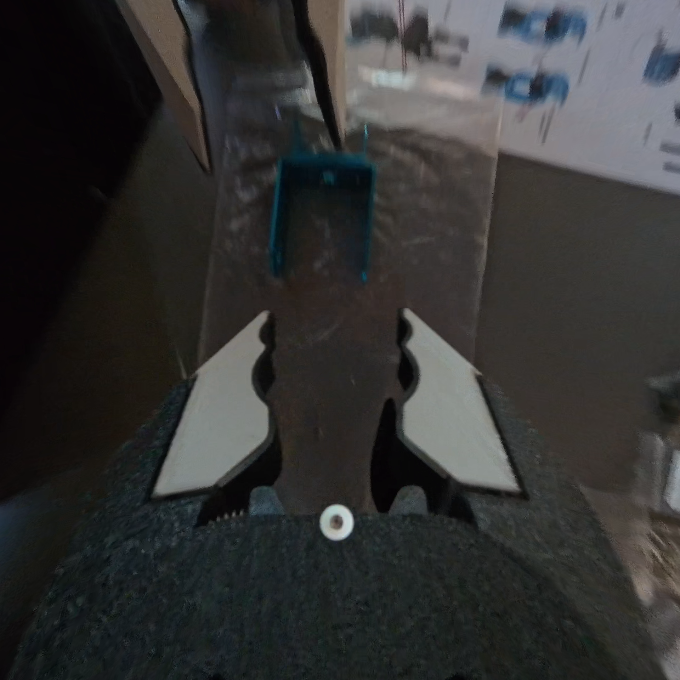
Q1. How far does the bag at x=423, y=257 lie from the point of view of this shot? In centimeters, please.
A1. 18.4 cm

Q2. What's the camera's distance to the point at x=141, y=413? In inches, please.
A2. 7.5 in

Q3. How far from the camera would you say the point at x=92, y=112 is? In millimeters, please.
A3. 177 mm

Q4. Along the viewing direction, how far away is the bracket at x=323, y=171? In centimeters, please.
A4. 17.2 cm

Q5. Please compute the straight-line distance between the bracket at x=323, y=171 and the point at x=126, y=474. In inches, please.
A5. 6.9 in

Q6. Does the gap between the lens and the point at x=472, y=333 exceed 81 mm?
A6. yes

